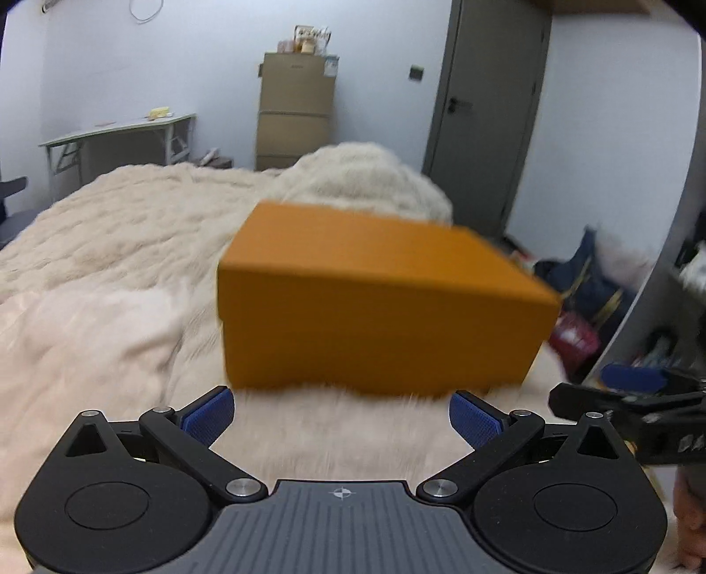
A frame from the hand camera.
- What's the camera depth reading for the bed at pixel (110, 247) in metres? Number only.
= 0.578
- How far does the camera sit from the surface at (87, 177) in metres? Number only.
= 1.676
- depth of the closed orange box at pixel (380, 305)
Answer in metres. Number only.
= 0.208
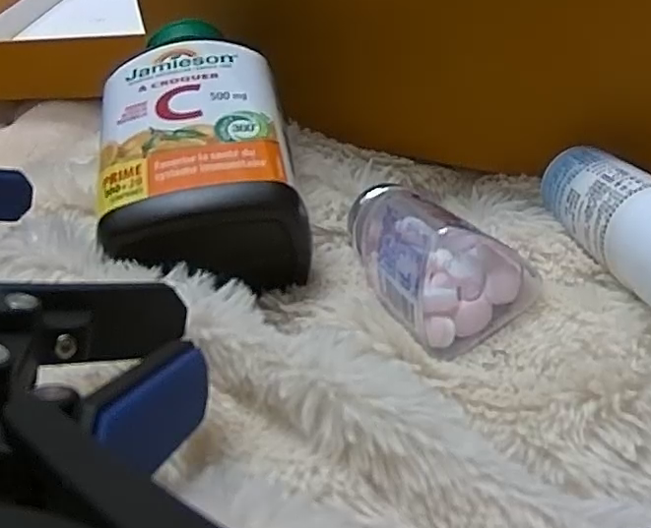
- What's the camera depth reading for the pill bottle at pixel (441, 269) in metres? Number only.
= 0.228
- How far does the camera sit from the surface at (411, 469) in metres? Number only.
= 0.171
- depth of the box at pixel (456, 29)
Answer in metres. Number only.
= 0.278
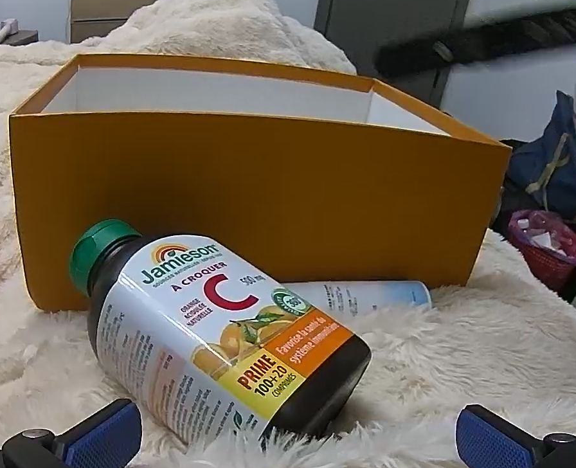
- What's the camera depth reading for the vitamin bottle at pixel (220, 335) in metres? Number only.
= 0.147
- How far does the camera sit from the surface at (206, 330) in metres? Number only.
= 0.148
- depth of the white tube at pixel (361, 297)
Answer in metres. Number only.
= 0.246
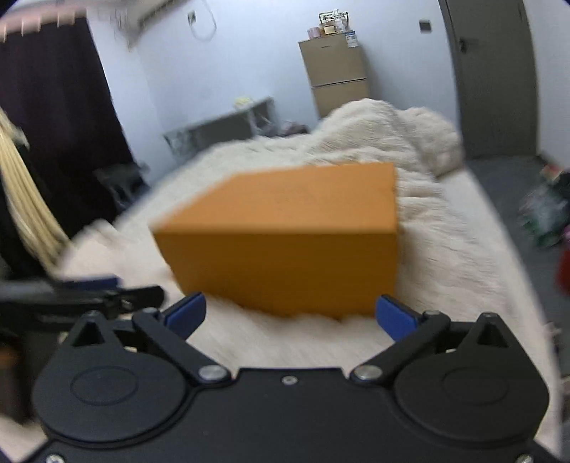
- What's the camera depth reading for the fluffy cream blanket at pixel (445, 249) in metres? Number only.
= 0.335
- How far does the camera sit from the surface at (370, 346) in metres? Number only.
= 0.224
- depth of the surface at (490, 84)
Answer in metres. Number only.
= 1.377
